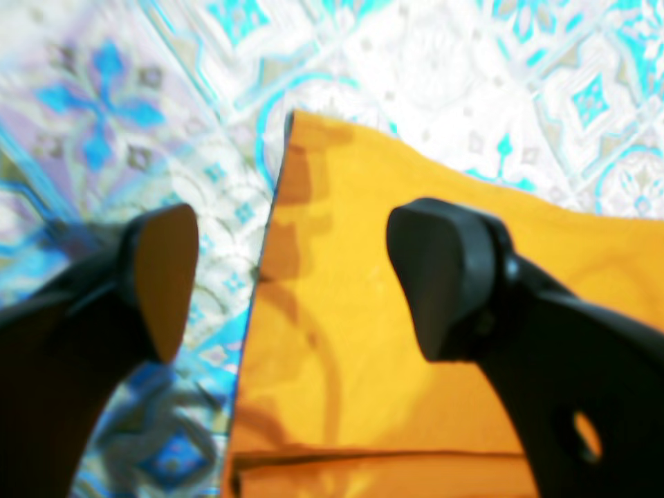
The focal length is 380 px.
Operator: I'd like the distance from the camera to the orange t-shirt at column 353, row 212. [inches]
Robot: 9.1 inches
Operator: Between the surface at column 40, row 248 and the surface at column 307, row 400, which is at greater depth?
Robot: the surface at column 307, row 400
Operator: Quick one: depth of the patterned tablecloth at column 72, row 104? [inches]
Robot: 7.4 inches
Operator: Tell me the distance from the viewpoint to the surface at column 503, row 187. [inches]
Robot: 10.3 inches
Operator: Is the surface at column 330, row 115 nearer than 3.9 inches to the camera or not?
Robot: no
Operator: Could you work out the distance between the orange t-shirt at column 353, row 212 and the patterned tablecloth at column 72, row 104? [inches]
Robot: 6.4 inches
Operator: For this image, determine the depth of the surface at column 250, row 447. [inches]
Robot: 8.9 inches
Operator: What's the z-distance of the surface at column 30, row 238 from the camera? [inches]
Robot: 7.3 inches
